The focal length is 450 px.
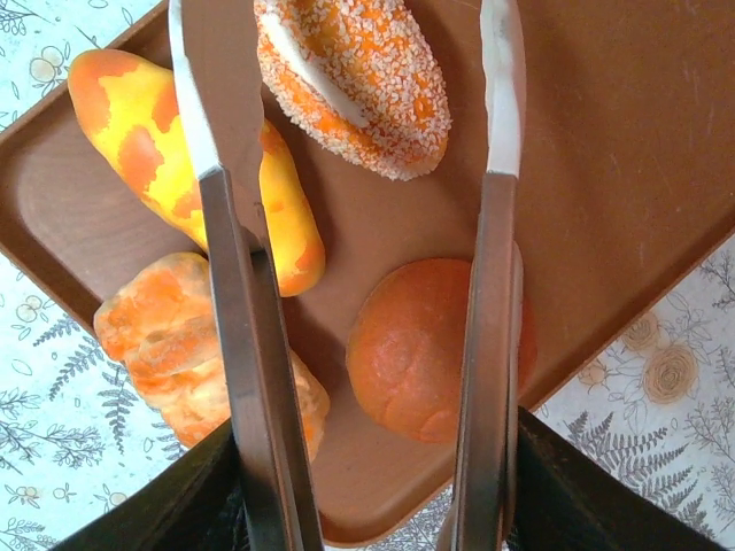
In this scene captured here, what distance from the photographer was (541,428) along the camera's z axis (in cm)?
8.2

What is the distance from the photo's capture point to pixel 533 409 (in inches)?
9.92

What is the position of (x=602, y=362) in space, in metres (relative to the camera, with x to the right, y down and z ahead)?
(0.143, 0.050, 0.272)

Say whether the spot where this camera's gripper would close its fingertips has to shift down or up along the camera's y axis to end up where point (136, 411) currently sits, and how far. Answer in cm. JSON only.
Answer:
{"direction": "down", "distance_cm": 3.4}

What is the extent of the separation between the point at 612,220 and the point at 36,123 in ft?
0.944

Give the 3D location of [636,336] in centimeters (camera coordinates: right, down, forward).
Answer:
(16.5, 3.5, 27.4)

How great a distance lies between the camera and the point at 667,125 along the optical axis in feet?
0.815

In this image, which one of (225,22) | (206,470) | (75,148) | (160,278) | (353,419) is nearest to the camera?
(206,470)

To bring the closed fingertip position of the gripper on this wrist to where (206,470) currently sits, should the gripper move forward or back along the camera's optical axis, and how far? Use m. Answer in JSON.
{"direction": "back", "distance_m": 0.025}

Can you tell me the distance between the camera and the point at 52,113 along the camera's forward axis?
18.7cm

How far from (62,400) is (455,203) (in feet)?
0.715

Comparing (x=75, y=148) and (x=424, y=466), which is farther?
(x=424, y=466)

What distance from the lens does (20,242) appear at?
0.195 meters

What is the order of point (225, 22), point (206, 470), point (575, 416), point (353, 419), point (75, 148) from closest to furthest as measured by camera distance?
point (206, 470)
point (225, 22)
point (75, 148)
point (353, 419)
point (575, 416)

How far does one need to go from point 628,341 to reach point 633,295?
0.030 meters

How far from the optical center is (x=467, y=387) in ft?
0.266

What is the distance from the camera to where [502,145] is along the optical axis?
0.290ft

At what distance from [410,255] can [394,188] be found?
35 mm

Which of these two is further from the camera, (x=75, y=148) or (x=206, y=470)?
(x=75, y=148)

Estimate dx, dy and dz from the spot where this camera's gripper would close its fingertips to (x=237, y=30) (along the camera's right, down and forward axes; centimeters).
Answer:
(-3.4, -9.2, 1.1)

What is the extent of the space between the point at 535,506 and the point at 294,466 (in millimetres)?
45

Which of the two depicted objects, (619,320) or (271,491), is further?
(619,320)

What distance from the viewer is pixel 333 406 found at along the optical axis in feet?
0.786

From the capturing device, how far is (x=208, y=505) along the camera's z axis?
0.072m

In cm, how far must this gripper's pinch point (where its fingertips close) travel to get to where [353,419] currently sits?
15.4

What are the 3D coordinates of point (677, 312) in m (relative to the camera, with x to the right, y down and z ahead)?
(0.192, 0.021, 0.277)

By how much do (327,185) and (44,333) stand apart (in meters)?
0.152
